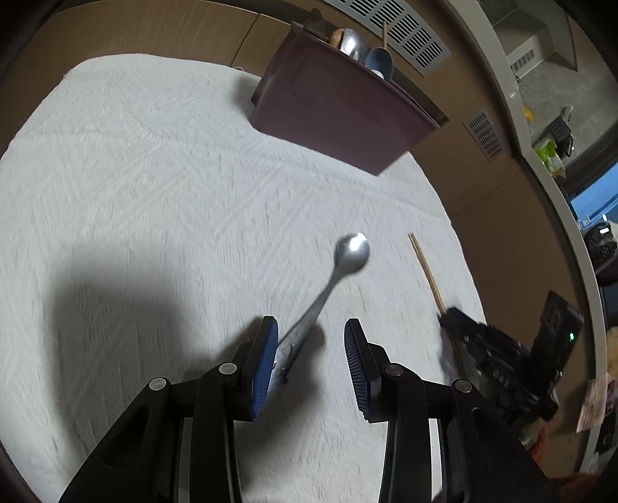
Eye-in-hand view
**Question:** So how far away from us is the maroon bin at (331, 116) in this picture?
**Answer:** Roughly 19.3cm.

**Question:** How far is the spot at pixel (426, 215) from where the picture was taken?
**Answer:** 32.4cm from the camera.

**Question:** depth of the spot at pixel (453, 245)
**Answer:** Roughly 34.0cm from the viewpoint.

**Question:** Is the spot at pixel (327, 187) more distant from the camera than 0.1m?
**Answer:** Yep

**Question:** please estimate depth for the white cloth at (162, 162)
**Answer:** Its depth is about 12.8cm.

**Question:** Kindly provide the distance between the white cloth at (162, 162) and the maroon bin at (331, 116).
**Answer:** I'd say 15.3cm.

